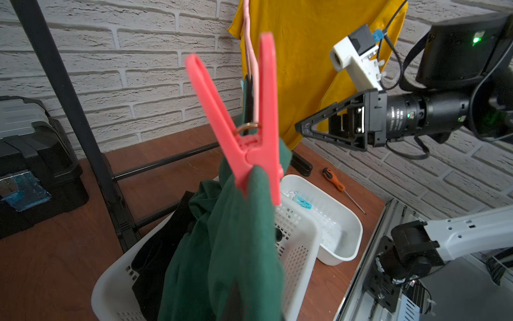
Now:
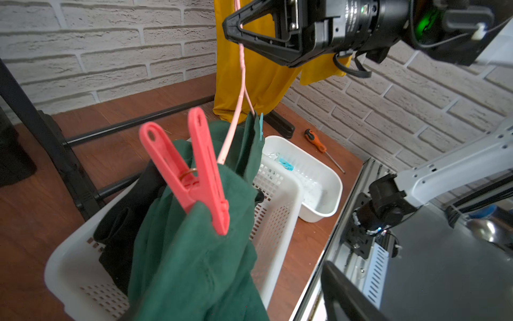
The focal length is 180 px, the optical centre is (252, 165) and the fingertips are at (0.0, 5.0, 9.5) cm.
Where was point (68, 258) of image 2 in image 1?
[110, 283]
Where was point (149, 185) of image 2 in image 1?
[180, 220]
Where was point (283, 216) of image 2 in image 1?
[301, 257]
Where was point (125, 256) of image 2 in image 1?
[154, 285]
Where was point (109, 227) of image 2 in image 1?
[145, 257]
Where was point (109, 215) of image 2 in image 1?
[146, 246]
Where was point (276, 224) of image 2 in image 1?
[293, 265]
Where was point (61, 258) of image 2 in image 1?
[105, 282]
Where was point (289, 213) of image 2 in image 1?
[307, 254]
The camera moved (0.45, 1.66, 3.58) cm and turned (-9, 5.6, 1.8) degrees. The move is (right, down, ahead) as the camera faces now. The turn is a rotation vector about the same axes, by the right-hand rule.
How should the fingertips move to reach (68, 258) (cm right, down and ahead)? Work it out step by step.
Same point in image 1: (110, 283)
Lens distortion: small
With the camera's turn undone = (110, 283) rotated by (9, -5.6, -1.8) degrees = (97, 258)
Parallax in x = 97 - 68 = 29 px
Pixels from centre = 97 - 252 = -155 px
Depth = (focal length * move right - pixels from centre * move ahead) / parallax = (180 * 0.45 - (-155) * 3.58) / 29 = (81 - (-554.9)) / 29 = 635.9 / 29 = 21.9 cm
Right of the camera ≈ -22.5 cm
Down from the camera ≈ 10.6 cm
From the fingertips = (right, down, depth) - fingertips = (-22.5, 10.6, 21.9) - (0.0, 5.0, 9.5) = (-22.5, 5.6, 12.4) cm
Between the fingers? no
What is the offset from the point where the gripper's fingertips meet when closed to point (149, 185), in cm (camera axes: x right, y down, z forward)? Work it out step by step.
Same point in image 1: (180, 220)
Lens distortion: small
With the camera's turn undone = (180, 220) rotated by (9, -5.6, -1.8) degrees = (163, 194)
Parallax in x = 163 - 149 = 14 px
Pixels from centre = 163 - 252 = -89 px
Depth = (focal length * move right - pixels from centre * move ahead) / parallax = (180 * 0.45 - (-89) * 3.58) / 14 = (81 - (-318.62)) / 14 = 399.62 / 14 = 28.5 cm
Right of the camera ≈ -16.3 cm
Down from the camera ≈ 3.0 cm
From the fingertips = (right, down, depth) - fingertips = (-16.3, 3.0, 28.5) - (0.0, 5.0, 9.5) = (-16.3, -2.0, 19.0) cm
Between the fingers? no
